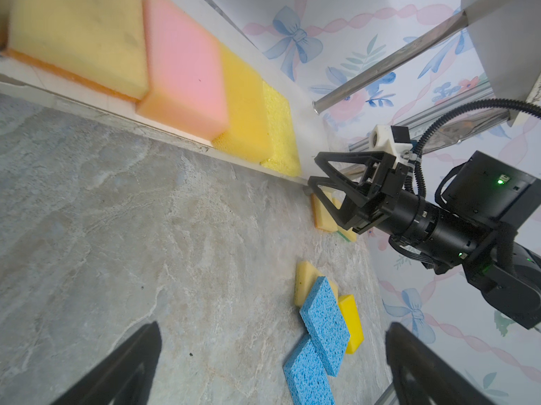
Query: gripper pushed 10 cm where it points... still short of the bright yellow sponge at 346,301? Yes or no?
Result: yes
Query: Is the fingertip distance to the pale yellow sponge at 283,163 shorter than 11 cm? Yes or no?
Result: no
Query: State the lateral offset of the bright yellow sponge at 346,301 with respect to the gripper tips. [centimetres] Reply in plain English.
Result: It comes to 15.2 cm to the right.
Query: How far ahead, along the approach direction, is the blue sponge at 320,311 from the gripper fingers (centimetres)? Reply in plain English.
Result: Approx. 19.0 cm.
